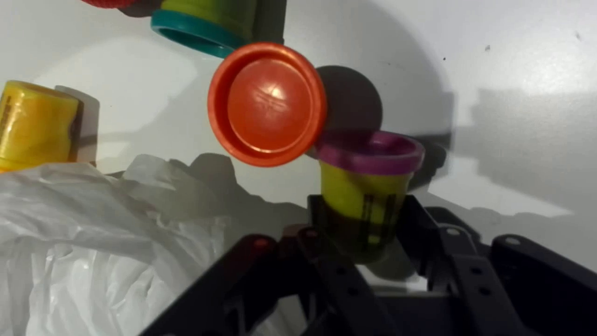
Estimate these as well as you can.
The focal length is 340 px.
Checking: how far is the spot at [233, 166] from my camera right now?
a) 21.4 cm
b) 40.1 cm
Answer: a
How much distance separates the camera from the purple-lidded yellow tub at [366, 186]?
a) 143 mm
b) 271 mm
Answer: a
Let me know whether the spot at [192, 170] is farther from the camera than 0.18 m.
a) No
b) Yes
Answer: b
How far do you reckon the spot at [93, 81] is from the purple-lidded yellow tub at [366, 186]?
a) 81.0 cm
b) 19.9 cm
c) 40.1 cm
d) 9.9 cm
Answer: b
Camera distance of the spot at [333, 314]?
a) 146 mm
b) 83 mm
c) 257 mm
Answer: b
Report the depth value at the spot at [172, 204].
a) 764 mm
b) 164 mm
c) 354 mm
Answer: b
